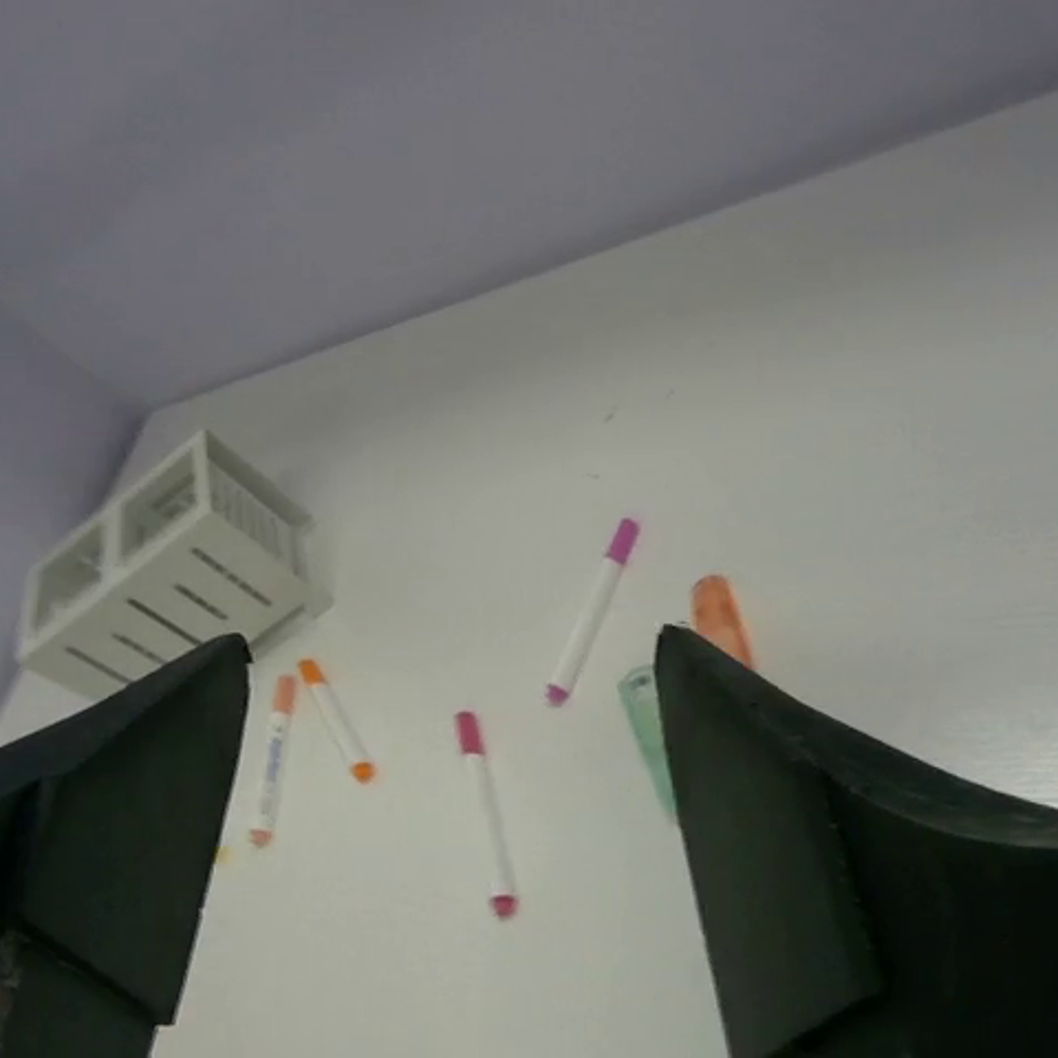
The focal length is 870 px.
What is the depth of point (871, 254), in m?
0.56
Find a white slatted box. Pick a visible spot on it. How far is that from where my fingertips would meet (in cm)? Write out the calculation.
Where the fingertips would meet: at (452, 648), depth: about 14.9 cm
White slatted box: at (192, 560), depth: about 60.3 cm
Ahead = object depth - fingertip depth = 60.3 - 14.9 = 45.4 cm
Right of the fingertips: about -19.6 cm
Down from the fingertips: about -0.2 cm
Straight-line distance = sqrt(ahead^2 + right^2 + down^2) = sqrt(45.4^2 + (-19.6)^2 + (-0.2)^2) = 49.5 cm
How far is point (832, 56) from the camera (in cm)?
58.9
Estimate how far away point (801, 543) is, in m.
0.47
